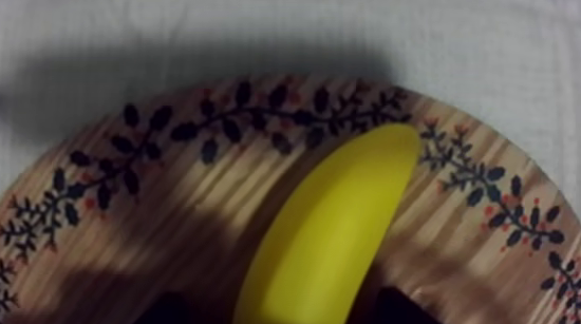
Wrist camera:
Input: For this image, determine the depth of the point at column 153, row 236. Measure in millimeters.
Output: about 146 millimeters
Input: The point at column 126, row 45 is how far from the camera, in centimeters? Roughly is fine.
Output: about 15 centimeters
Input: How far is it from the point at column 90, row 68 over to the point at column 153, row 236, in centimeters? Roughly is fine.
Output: about 7 centimeters
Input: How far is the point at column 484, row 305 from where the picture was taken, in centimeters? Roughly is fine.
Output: about 15 centimeters
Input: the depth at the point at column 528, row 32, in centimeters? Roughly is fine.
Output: about 17 centimeters
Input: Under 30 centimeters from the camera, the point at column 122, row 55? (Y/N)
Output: Y
